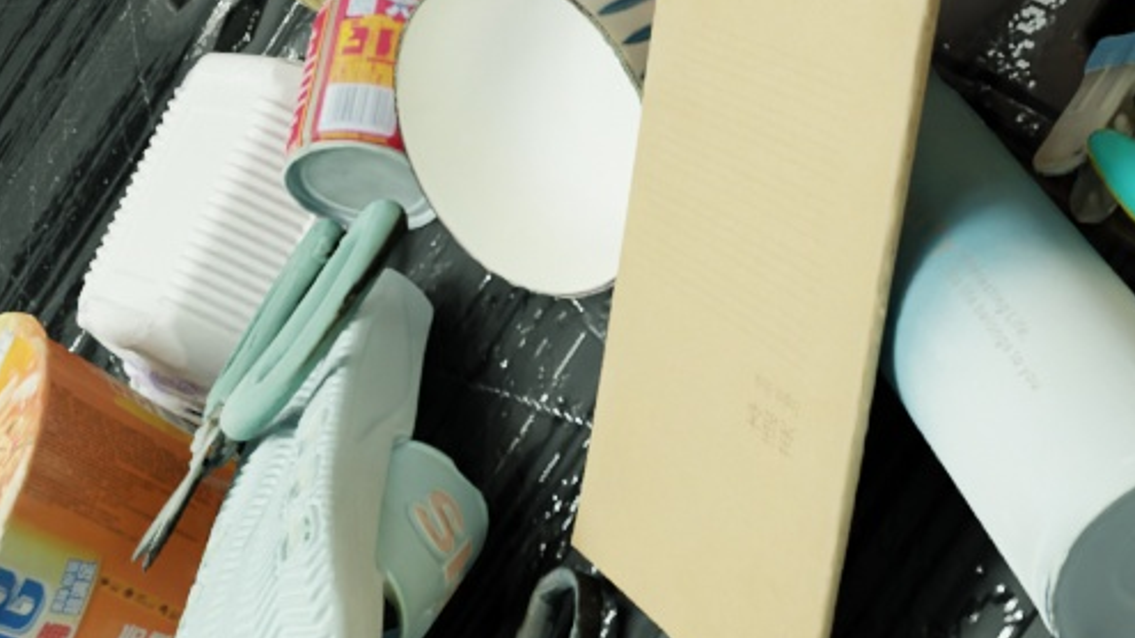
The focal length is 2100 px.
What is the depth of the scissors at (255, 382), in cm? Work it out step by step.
Opposite edges: (370, 204), (149, 566)
True size parallel to the image plane ≈ 15.9 cm
Apparent size = √((370 - 149)² + (566 - 204)²) = 424 px
Distance from the camera = focal length × true size / apparent size = 2100 × 15.9 / 424 = 78.8 cm
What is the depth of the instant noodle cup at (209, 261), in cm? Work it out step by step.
Opposite edges: (298, 61), (122, 370)
True size parallel to the image plane ≈ 15.6 cm
Apparent size = √((298 - 122)² + (370 - 61)²) = 356 px
Distance from the camera = focal length × true size / apparent size = 2100 × 15.6 / 356 = 92.0 cm
